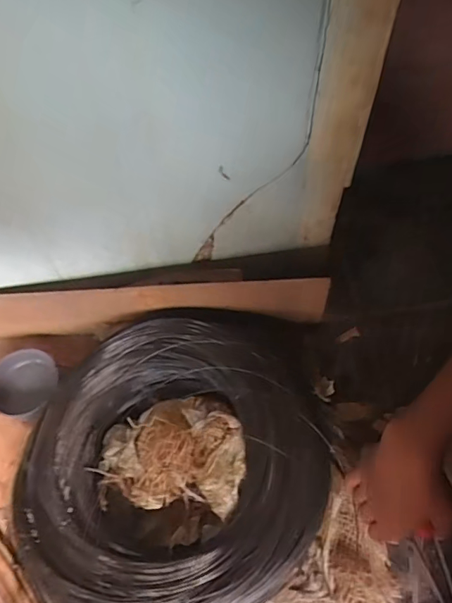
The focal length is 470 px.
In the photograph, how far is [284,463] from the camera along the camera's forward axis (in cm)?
52.1

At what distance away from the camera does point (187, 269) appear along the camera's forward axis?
676 mm

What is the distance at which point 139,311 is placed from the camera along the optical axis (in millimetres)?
655

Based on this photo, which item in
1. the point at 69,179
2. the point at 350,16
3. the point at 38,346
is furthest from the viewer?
the point at 38,346

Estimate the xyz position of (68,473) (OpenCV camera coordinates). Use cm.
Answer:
(-18.3, 20.0, 54.0)

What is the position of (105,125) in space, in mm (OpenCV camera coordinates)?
(-122, -178, 496)

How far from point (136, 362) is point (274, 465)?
21.6 cm

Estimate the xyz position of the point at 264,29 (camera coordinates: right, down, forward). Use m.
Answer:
(0.033, -0.226, 0.406)

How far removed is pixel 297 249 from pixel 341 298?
11.0 centimetres

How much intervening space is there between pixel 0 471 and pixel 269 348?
39.0 centimetres

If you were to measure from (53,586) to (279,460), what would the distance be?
0.268 meters

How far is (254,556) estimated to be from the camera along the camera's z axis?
1.574ft

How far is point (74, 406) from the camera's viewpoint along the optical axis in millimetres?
588

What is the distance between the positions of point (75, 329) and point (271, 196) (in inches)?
13.37

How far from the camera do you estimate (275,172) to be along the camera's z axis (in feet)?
1.818

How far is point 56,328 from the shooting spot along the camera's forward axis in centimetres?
69.0

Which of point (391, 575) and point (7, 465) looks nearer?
point (391, 575)

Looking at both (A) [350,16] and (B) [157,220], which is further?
(B) [157,220]

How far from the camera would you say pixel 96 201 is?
0.563 meters

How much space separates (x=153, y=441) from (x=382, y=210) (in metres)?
0.562

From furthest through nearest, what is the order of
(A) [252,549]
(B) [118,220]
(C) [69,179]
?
1. (B) [118,220]
2. (C) [69,179]
3. (A) [252,549]

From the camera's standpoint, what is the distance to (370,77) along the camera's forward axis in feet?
1.582

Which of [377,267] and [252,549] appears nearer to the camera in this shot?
[252,549]
